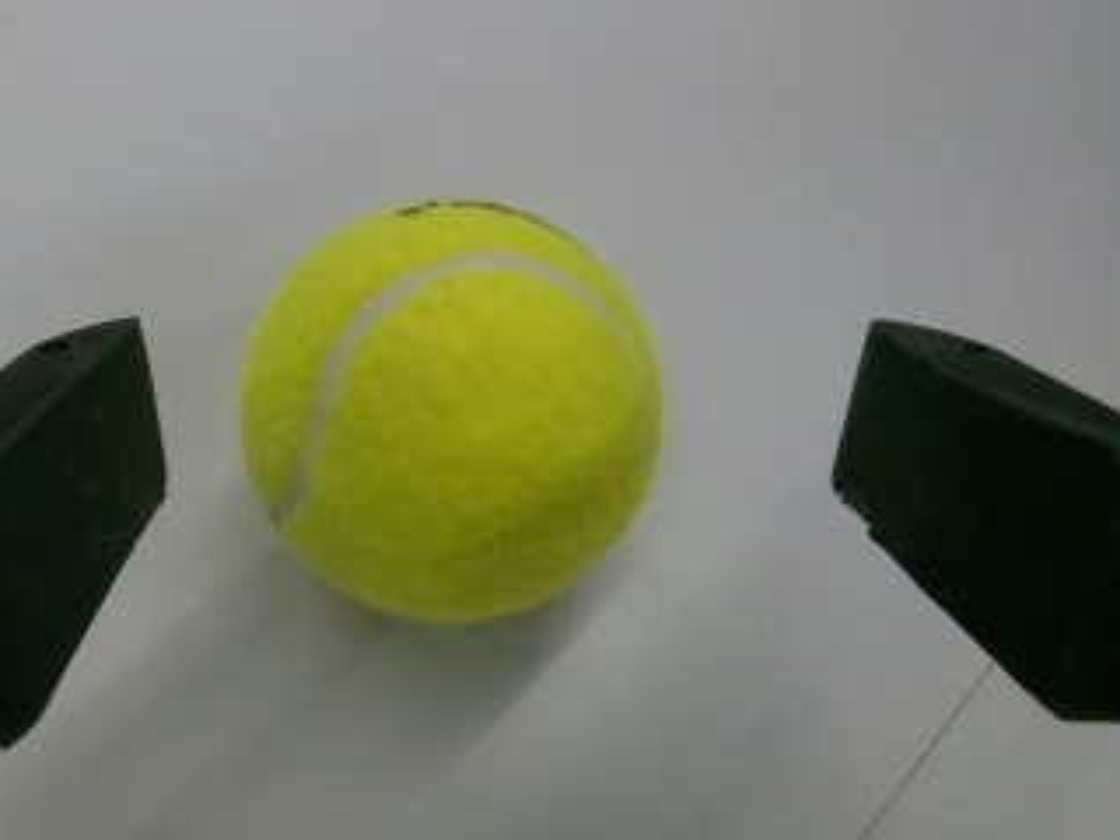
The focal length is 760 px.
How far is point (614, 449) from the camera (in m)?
0.101
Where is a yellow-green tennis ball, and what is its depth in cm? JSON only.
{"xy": [453, 393], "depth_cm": 9.1}
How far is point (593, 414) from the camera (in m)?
0.097
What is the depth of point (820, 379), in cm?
17.6
